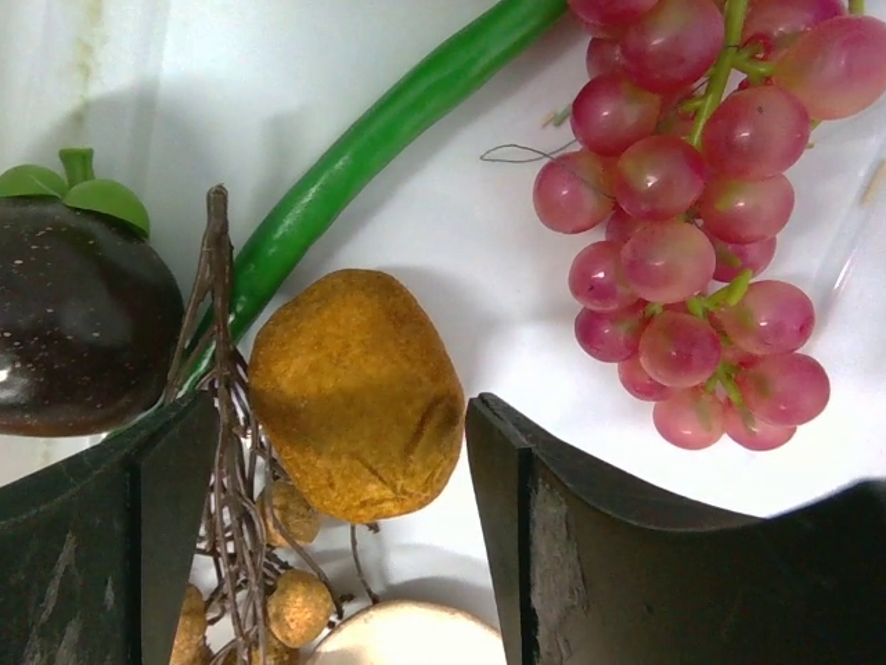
Q1. Should you shift left or right to be lined up with the dark round fruit?
A1. left

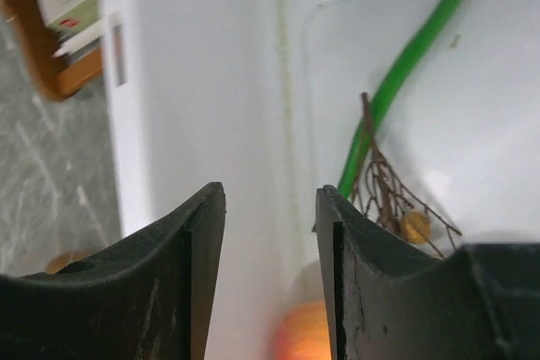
Q2. Should you shift left or right to be lined up with the orange round fruit at (x=301, y=345)?
A2. right

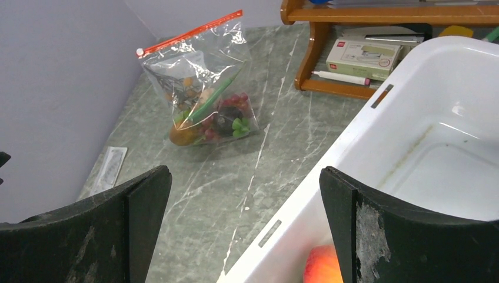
Q3. Should you shift left or right to be lined up with the wooden rack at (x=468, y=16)?
A3. right

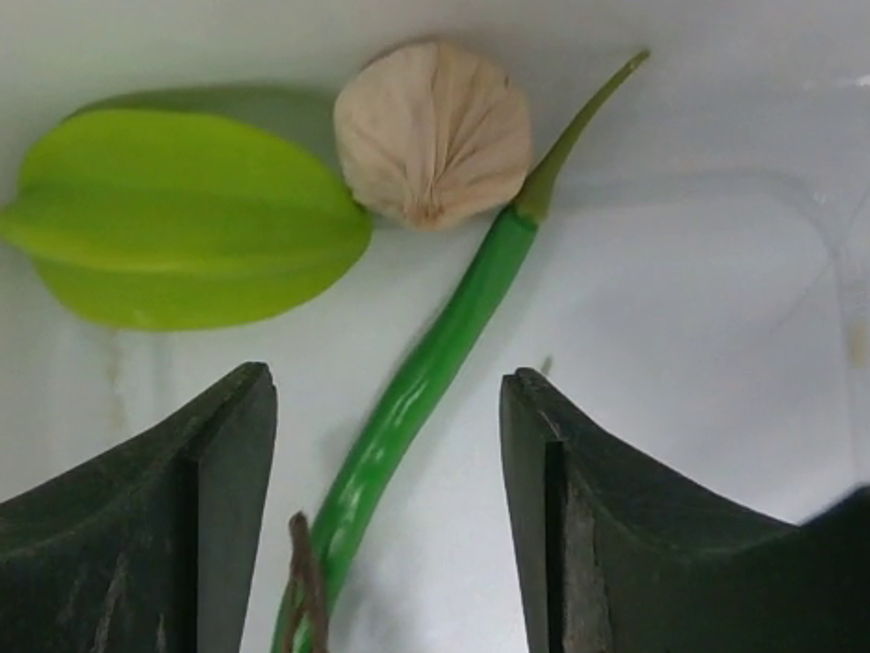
Q4. Should you shift left or right to be lined up with the green pod at (x=184, y=225)?
A4. left

